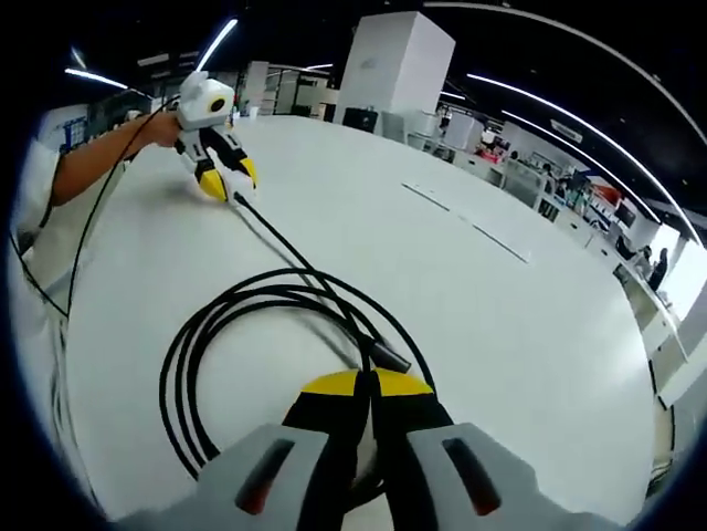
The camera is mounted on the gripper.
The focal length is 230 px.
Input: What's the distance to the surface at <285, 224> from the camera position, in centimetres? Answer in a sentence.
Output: I'd estimate 26 centimetres.
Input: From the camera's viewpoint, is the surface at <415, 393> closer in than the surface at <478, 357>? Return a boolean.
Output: true
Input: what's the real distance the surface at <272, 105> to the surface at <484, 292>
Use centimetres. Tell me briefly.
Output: Roughly 713 centimetres in a straight line.
